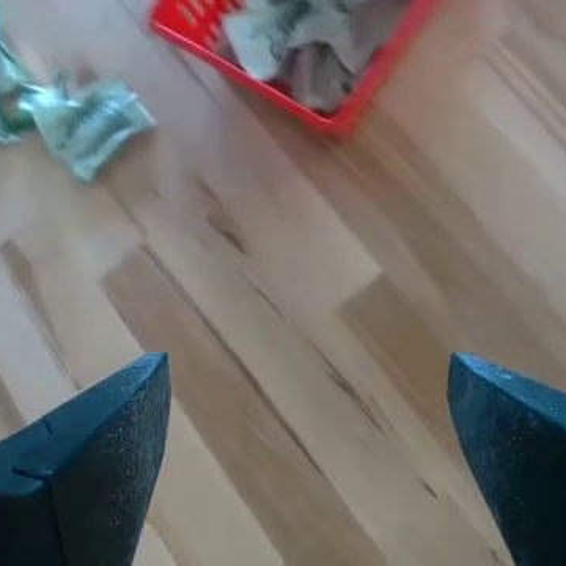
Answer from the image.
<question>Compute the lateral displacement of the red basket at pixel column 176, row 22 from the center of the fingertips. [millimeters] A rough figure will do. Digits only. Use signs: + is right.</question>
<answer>-58</answer>
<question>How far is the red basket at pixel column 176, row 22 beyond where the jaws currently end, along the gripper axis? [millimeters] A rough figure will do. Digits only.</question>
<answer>189</answer>
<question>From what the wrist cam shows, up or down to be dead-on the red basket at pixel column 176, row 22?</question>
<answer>up</answer>
